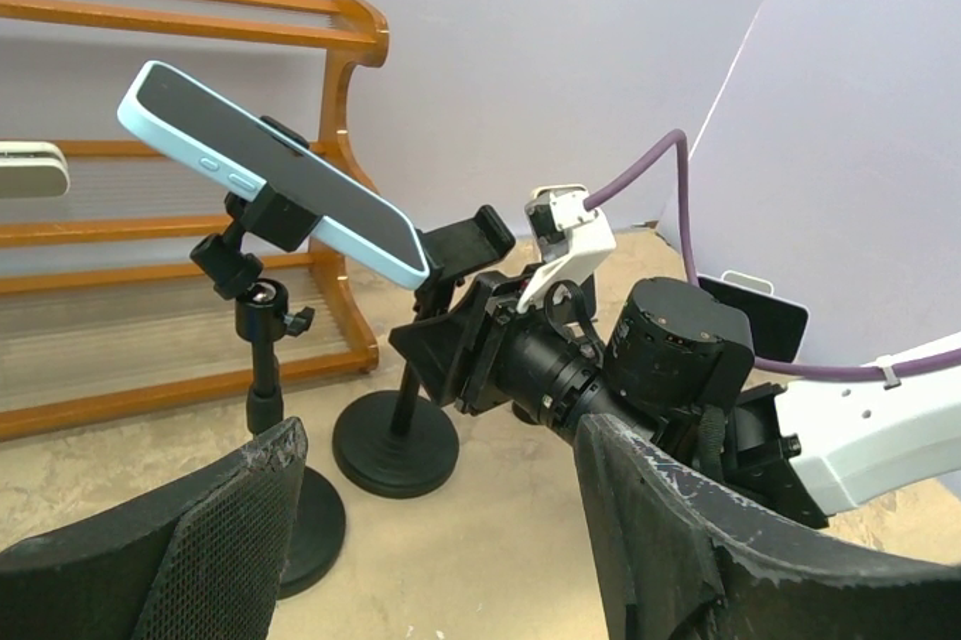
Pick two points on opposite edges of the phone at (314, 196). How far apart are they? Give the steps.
Physical size ≈ 14.6 cm
Edge pixels: (131, 88), (427, 264)
Apparent size = √((427 − 131)² + (264 − 88)²) = 344 px
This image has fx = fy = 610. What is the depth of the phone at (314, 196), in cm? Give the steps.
Distance from the camera = focal length × physical size / apparent size = 610 × 14.6 / 344 = 25.9 cm
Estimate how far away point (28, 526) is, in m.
0.411
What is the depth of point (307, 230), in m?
0.265
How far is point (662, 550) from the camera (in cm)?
9.8
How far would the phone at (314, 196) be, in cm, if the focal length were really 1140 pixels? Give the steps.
Distance from the camera = focal length × physical size / apparent size = 1140 × 14.6 / 344 = 48.4 cm
